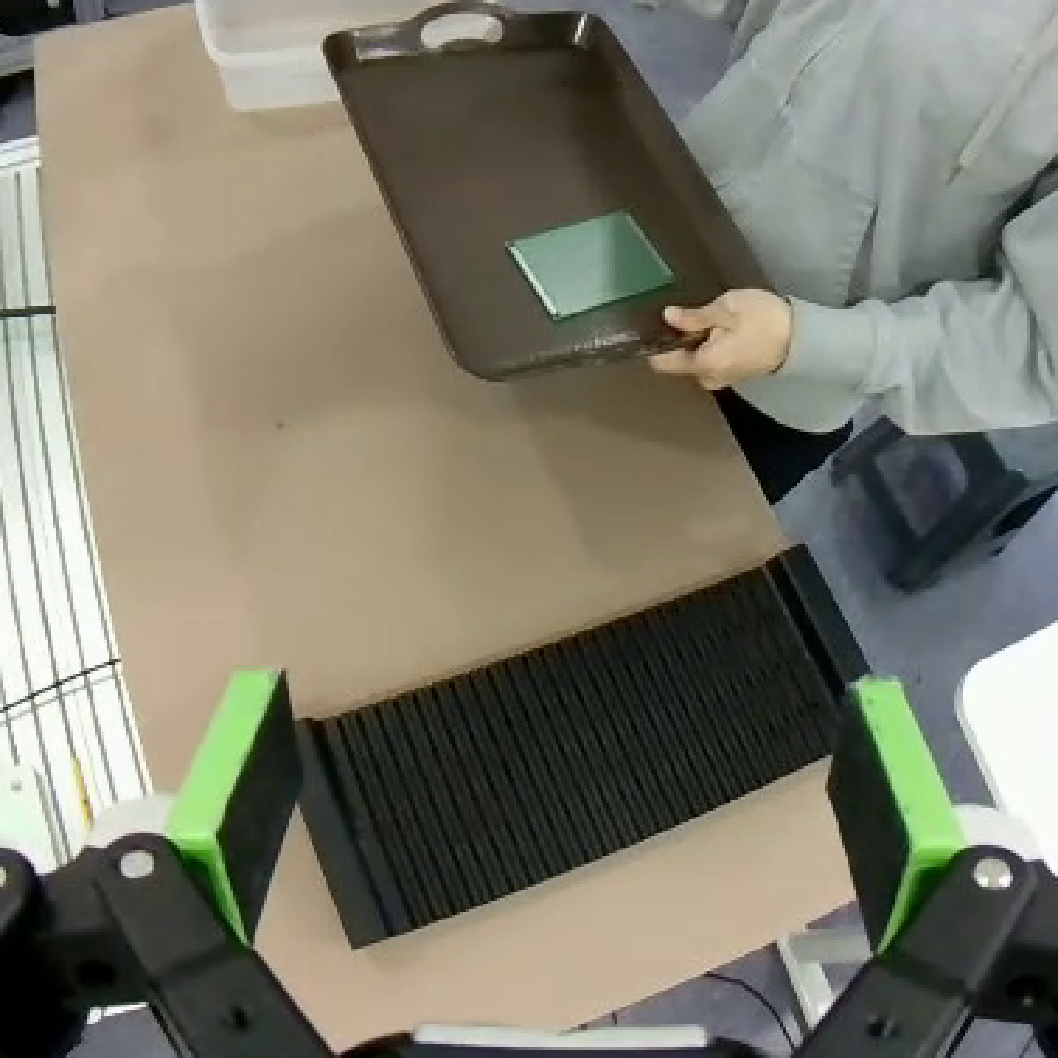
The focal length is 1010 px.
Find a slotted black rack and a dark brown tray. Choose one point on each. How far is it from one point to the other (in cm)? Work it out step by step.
Slotted black rack: at (458, 789), depth ~ 73.9 cm
Dark brown tray: at (509, 136), depth ~ 85.6 cm
Offset across the image ~ 53.5 cm
Depth offset = 85.6 - 73.9 = 11.7 cm
Straight-line distance = sqrt(offset across the image**2 + depth offset**2) = sqrt(53.5**2 + 11.7**2) = 54.8 cm
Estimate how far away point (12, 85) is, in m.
2.127
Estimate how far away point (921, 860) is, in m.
0.098
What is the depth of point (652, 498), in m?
0.915
